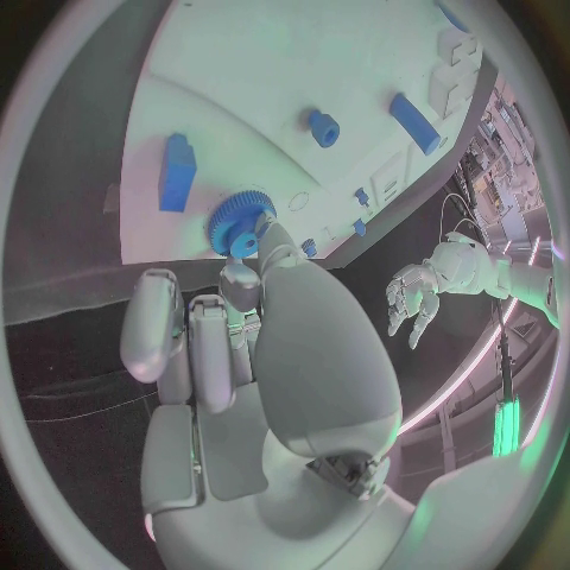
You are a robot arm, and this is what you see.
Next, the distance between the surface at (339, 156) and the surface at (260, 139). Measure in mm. Approximately 58 millimetres.
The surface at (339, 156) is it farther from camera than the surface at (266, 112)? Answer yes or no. yes
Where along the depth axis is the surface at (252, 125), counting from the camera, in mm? Its depth is about 61 millimetres.
